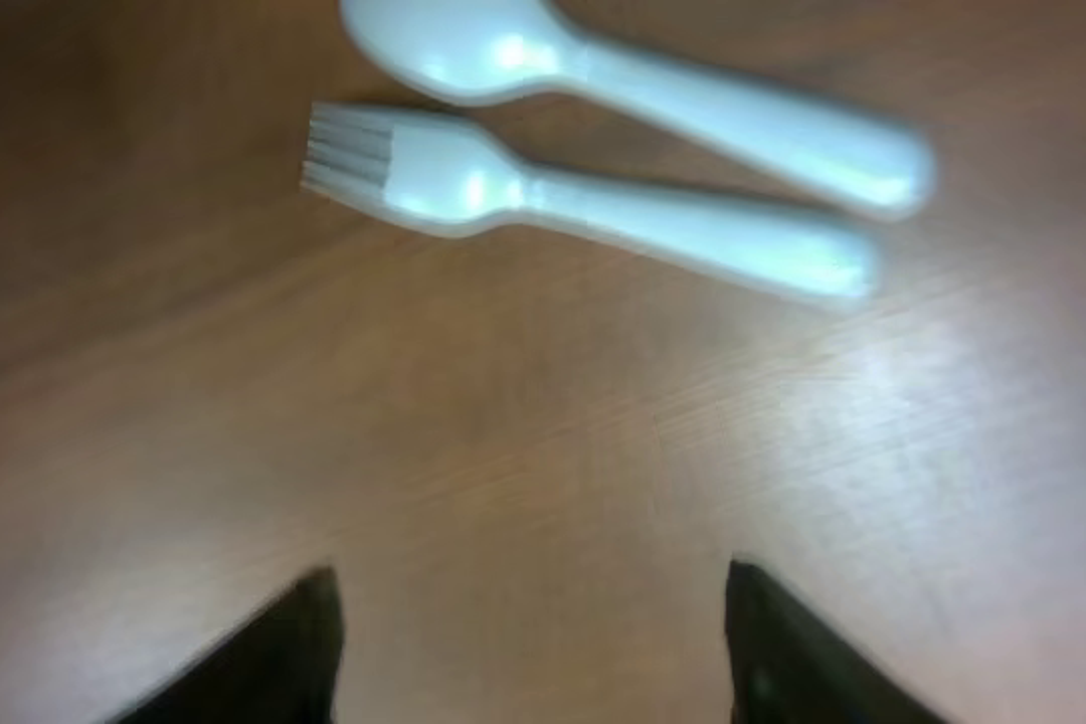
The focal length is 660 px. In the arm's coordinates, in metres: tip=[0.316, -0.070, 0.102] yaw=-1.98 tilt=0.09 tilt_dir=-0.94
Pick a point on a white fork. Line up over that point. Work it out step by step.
White fork: at (409, 163)
Going straight down, the gripper lands at: (503, 356)
Offset right in the image: about -0.025 m
Offset up in the image: about 0.055 m
Image right, in the arm's axes = (cos(yaw), sin(yaw)) = (cos(-1.98), sin(-1.98)) = (-0.398, -0.917)
Image up, in the arm's axes = (-sin(yaw), cos(yaw)) = (0.917, -0.398)
Move = offset right * image right + offset up * image up = -0.025 * (-0.398, -0.917) + 0.055 * (0.917, -0.398) = (0.060, 0.001) m
Target = tip + move = (0.316, -0.070) + (0.060, 0.001) = (0.376, -0.069) m
Distance to move = sqrt(0.060^2 + 0.001^2) = 0.060 m
Lined up to begin with (within 0.02 m)? 0.060 >= 0.02, so no
